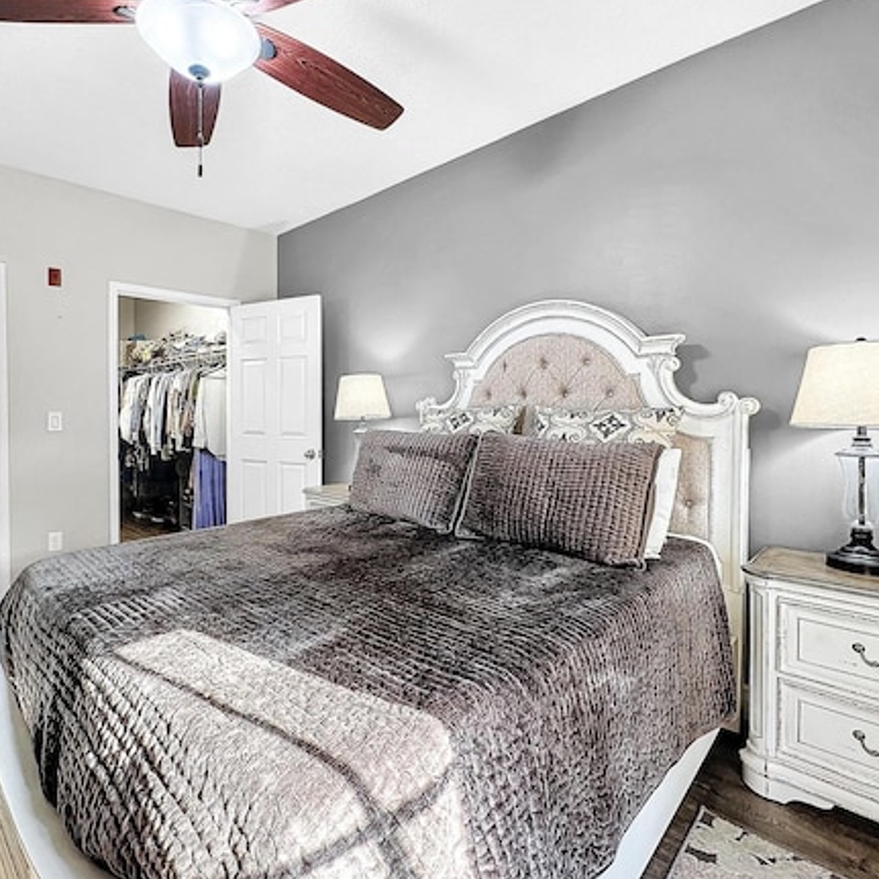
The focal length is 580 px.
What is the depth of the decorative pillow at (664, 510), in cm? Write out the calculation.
Endpoints: (671, 447), (654, 559)
Physical size ~ 38.7 cm
Size in pixels = sqrt((671 - 654)**2 + (559 - 447)**2) = 113 px
Distance from the camera = focal length * physical size / size in pixels = 580 * 38.7 / 113 = 198.6 cm
